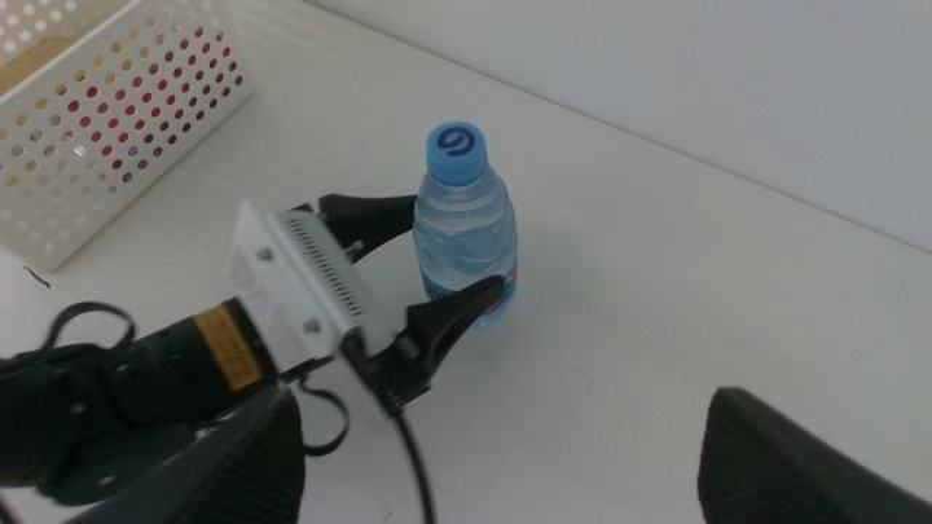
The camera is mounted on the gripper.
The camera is 41 cm above the table.
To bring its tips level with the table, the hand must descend 29 cm.
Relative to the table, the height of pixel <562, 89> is 2 cm.
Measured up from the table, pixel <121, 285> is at 0 cm.
